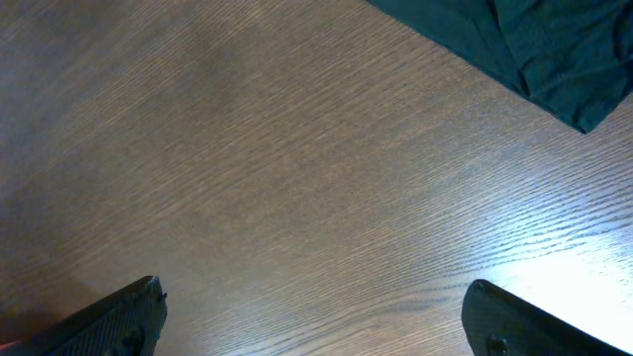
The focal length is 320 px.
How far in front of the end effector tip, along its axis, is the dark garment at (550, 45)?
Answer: 171 mm from the fingertips.
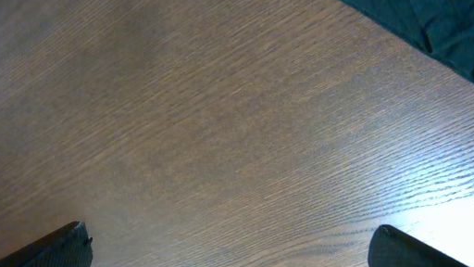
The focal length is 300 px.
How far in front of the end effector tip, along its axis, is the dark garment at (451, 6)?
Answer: 171 mm from the fingertips.
